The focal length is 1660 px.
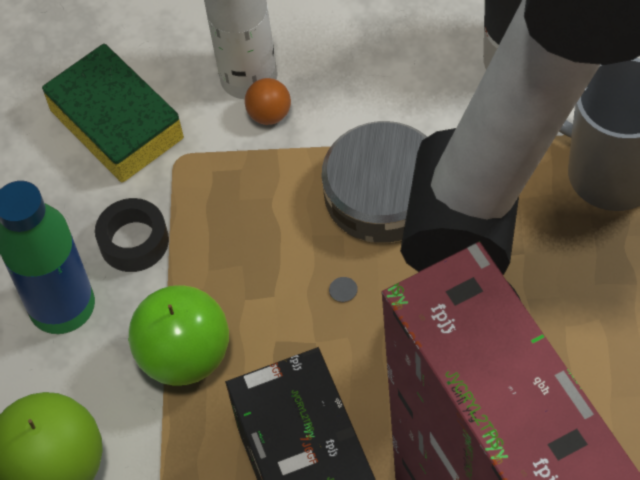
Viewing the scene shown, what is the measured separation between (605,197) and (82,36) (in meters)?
0.420

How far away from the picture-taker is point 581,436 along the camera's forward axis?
764 mm

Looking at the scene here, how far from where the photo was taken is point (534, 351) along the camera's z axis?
788 mm

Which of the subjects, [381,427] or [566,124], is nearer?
[381,427]

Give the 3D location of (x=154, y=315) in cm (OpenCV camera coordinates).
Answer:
(-10.7, 4.9, 107.4)

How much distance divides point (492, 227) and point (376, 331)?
21.1cm

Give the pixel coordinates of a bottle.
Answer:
(43,260)

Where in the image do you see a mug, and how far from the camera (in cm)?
[603,151], 110.3 cm

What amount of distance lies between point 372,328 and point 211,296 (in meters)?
0.115

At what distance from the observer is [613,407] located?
3.558 ft

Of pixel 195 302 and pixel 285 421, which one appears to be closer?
pixel 285 421

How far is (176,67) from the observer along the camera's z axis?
4.108ft

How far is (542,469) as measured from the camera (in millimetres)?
757

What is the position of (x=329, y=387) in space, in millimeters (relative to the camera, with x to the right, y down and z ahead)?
(6, 91, 1018)

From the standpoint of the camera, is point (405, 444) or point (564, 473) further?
point (405, 444)

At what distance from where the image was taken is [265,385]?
1.022 meters

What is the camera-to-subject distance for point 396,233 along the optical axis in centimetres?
114.5

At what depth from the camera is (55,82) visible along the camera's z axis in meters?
1.214

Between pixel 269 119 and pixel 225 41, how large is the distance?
66mm
